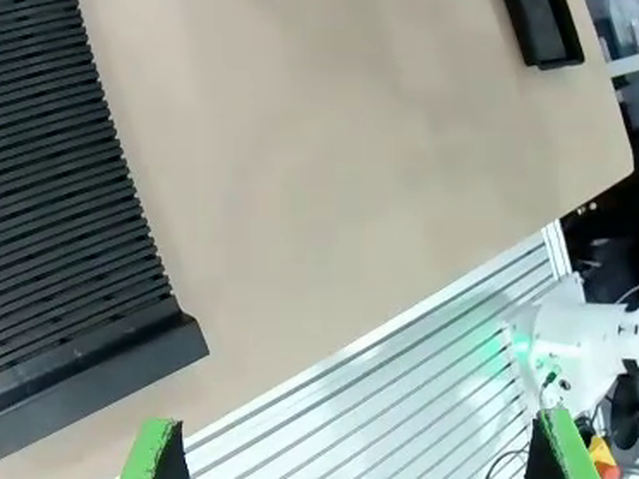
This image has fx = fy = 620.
Q1. I'm trying to figure out if the surface at (x=48, y=464) or the surface at (x=602, y=105) is closer to the camera. Which?
A. the surface at (x=602, y=105)
B. the surface at (x=48, y=464)
A1. B.

Q2. How much distance separates the camera from the surface at (x=423, y=114)?
A. 0.686 meters
B. 1.385 meters
C. 2.798 meters
A2. A.

Q3. Which is at less depth: the surface at (x=174, y=35) or the surface at (x=430, y=364)?
A. the surface at (x=430, y=364)
B. the surface at (x=174, y=35)
A3. B.

Q4. From where this photo was taken, how far away is the surface at (x=289, y=14)?
A. 0.592 meters
B. 0.333 meters
A4. A.

Q5. How far away does the surface at (x=361, y=30) sit from the point where this was shot?
A. 0.644 meters
B. 0.314 meters
C. 0.153 meters
D. 0.075 meters
A5. A.

